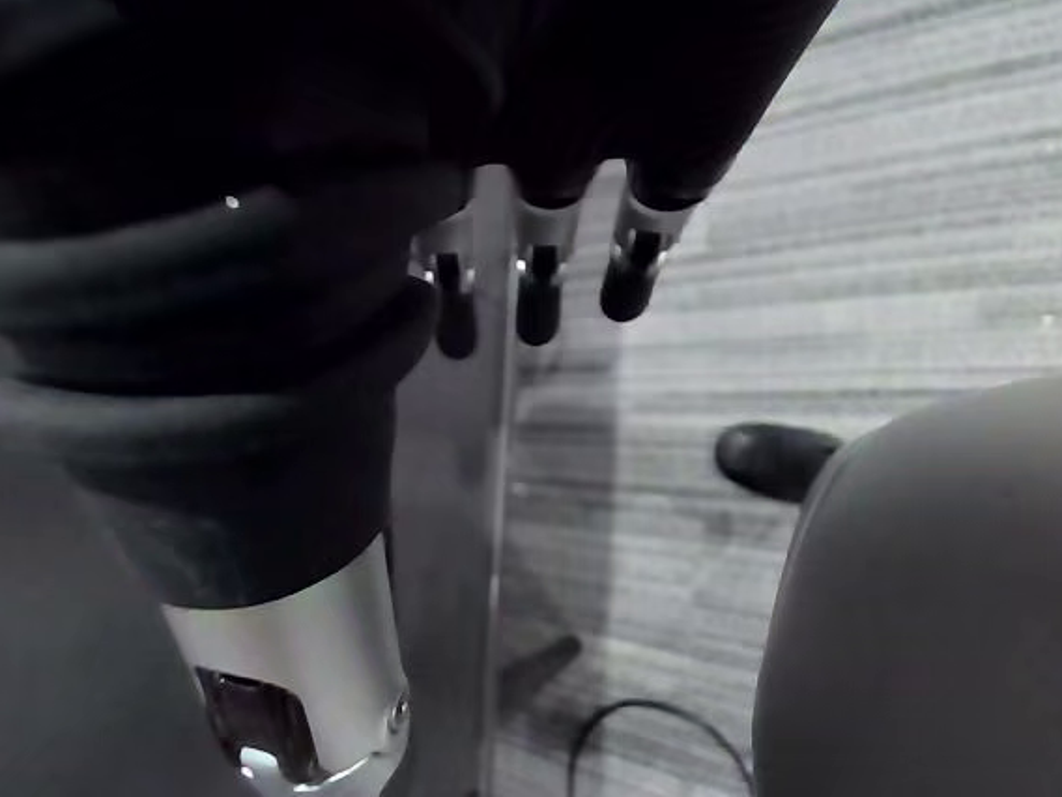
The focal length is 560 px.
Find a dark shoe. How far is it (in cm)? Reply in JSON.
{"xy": [776, 461], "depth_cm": 52.0}
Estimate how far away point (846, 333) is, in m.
0.51
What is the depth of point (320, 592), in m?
0.09
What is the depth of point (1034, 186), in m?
0.46
